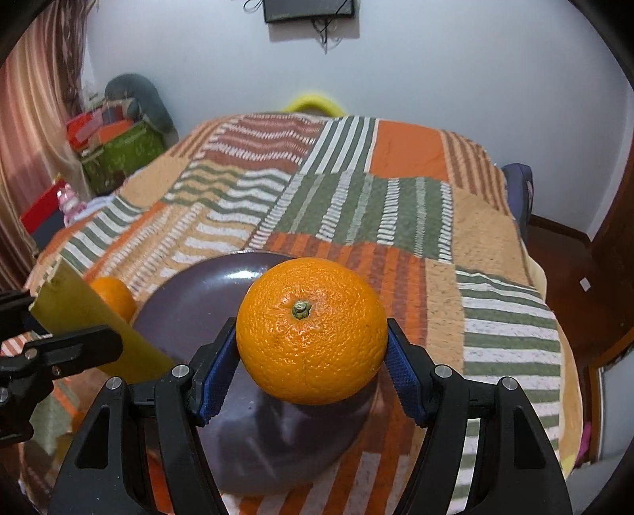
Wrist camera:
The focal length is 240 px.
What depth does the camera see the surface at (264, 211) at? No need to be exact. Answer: 28 centimeters
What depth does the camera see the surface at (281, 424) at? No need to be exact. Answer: 13 centimeters
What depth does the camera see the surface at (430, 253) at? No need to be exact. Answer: 23 centimeters
